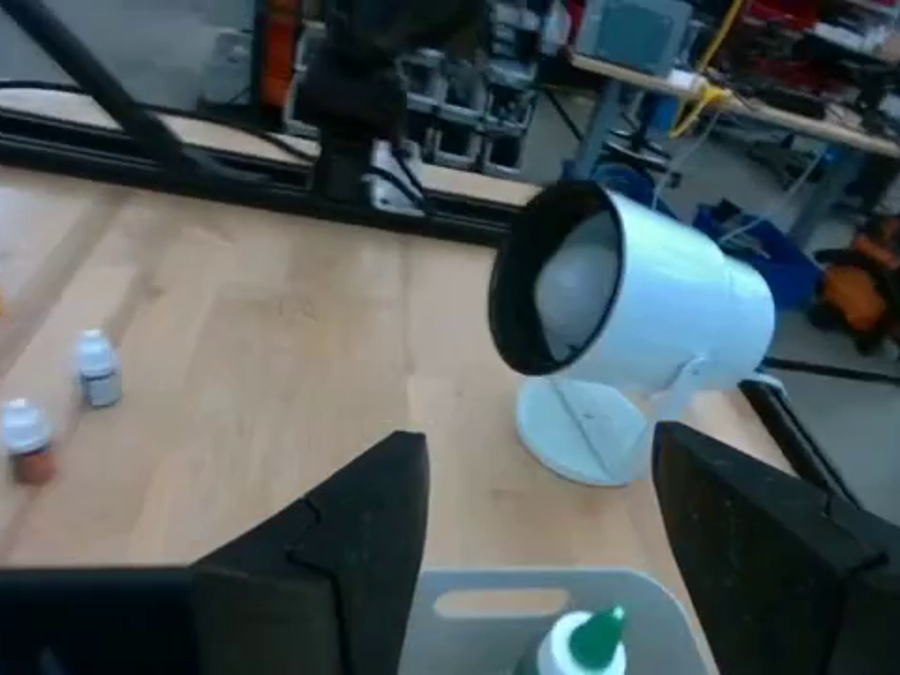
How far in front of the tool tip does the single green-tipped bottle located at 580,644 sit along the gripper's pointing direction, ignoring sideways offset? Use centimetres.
5.4 cm

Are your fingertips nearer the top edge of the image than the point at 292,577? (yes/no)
yes

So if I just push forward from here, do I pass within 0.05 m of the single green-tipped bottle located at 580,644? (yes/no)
no

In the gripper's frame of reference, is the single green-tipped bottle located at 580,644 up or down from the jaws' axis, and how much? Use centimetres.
down: 10.6 cm

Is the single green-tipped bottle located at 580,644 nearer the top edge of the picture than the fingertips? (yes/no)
no

